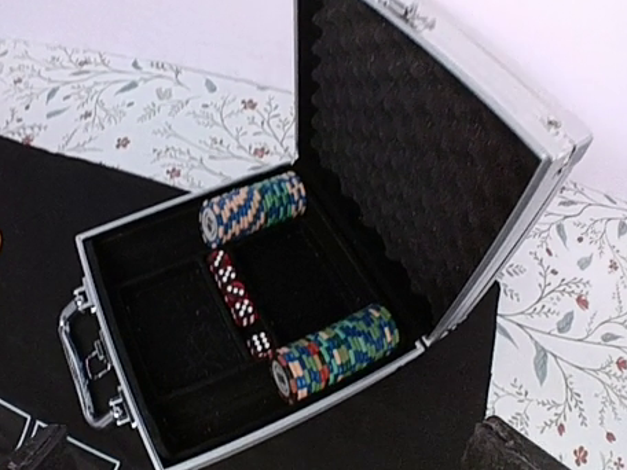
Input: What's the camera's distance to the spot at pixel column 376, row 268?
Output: 35 cm
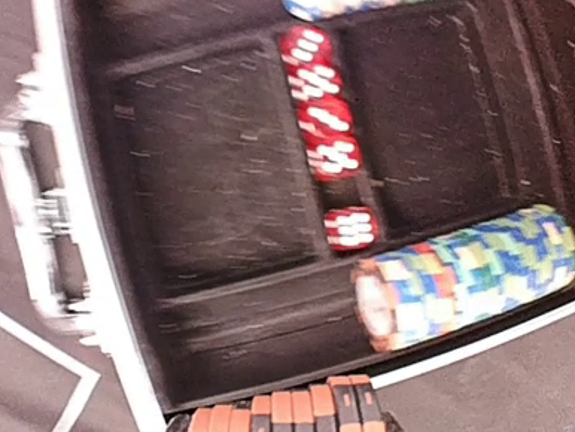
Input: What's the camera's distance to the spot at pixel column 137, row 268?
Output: 20 cm
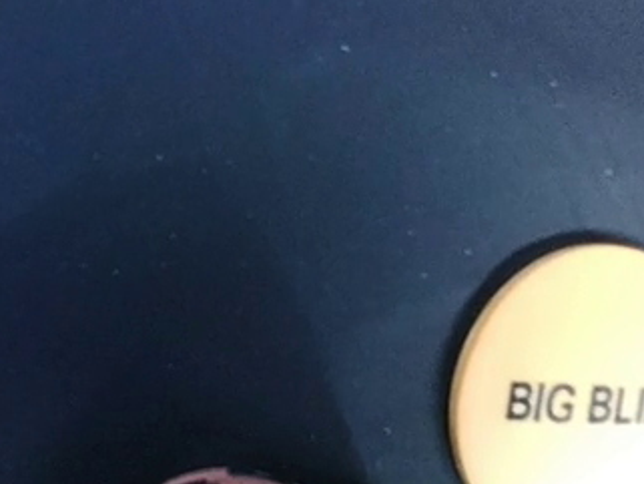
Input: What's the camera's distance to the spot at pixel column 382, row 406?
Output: 10 cm
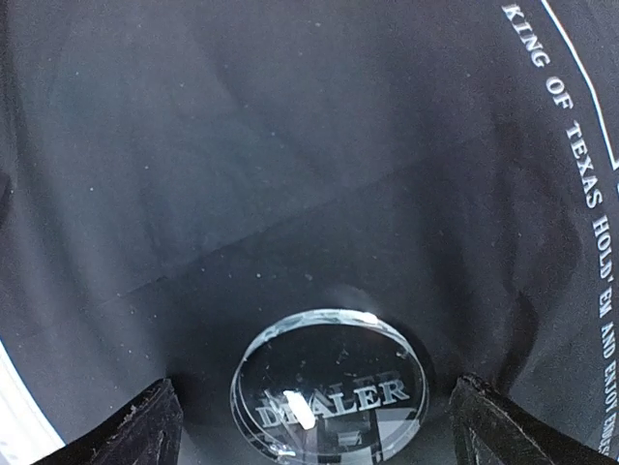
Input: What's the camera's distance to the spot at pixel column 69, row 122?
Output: 8 cm
